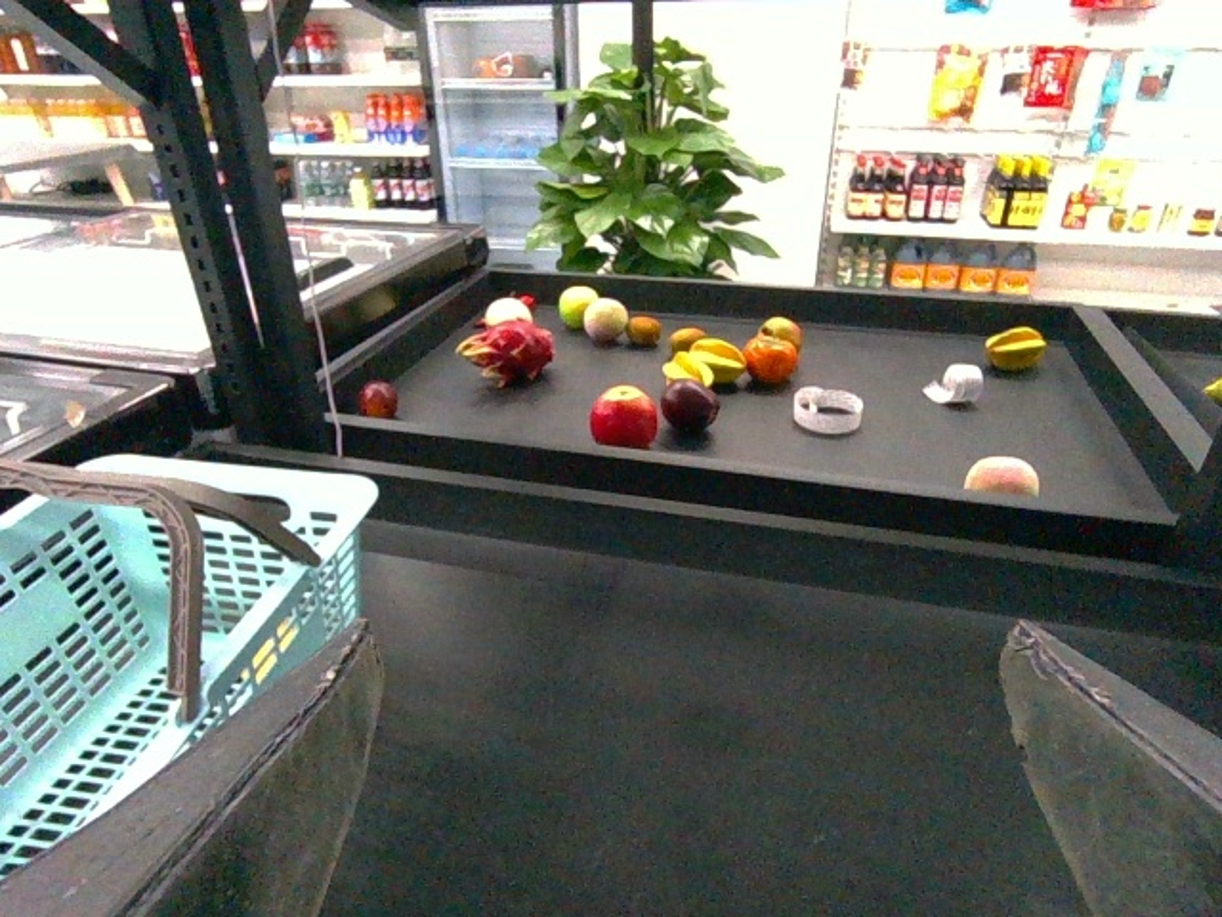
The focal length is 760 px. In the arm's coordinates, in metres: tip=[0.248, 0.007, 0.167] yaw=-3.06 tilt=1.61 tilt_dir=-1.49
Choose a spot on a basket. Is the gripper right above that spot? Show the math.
Basket: pixel (100, 707)
Going straight down, the gripper lands: below the image
Error right in the image ≈ -0.047 m
Error up in the image ≈ -0.035 m (measured parallel to the ground, though from here the point appears above the landing spot)
Image right, in the arm's axes = (cos(yaw), sin(yaw)) = (cos(-3.06), sin(-3.06)) = (-0.997, -0.082)
Image up, in the arm's axes = (-sin(yaw), cos(yaw)) = (0.082, -0.997)
Move = error right * image right + error up * image up = -0.047 * (-0.997, -0.082) + (-0.035) * (0.082, -0.997) = (0.044, 0.039) m
Goal = tip + move = (0.248, 0.007) + (0.044, 0.039) = (0.292, 0.046) m
Distance to move = sqrt(0.044^2 + 0.039^2) = 0.059 m
Lined up (within 0.02 m)? 0.059 >= 0.02, so no
